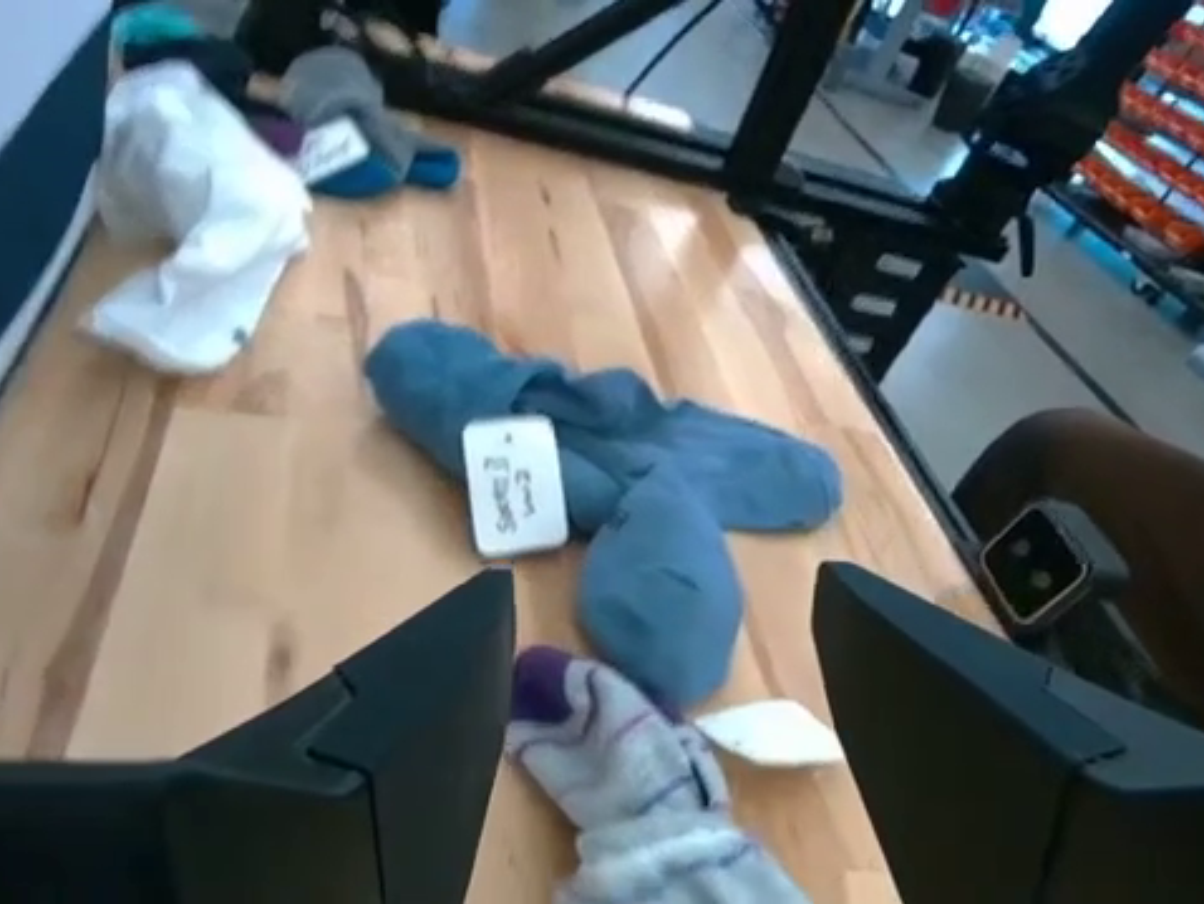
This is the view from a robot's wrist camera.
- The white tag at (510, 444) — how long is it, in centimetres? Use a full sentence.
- Measured end to end, the white tag at (510, 444) is approximately 5.1 centimetres.
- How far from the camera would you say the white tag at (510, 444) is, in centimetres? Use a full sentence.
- The white tag at (510, 444) is at a depth of 31.0 centimetres.
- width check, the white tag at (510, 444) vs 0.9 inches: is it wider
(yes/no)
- Yes
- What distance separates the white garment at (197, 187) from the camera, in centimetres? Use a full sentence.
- Looking through the camera, the white garment at (197, 187) is about 35.3 centimetres away.
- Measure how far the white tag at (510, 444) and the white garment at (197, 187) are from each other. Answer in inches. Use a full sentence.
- The distance separating the white tag at (510, 444) and the white garment at (197, 187) is roughly 7.3 inches.
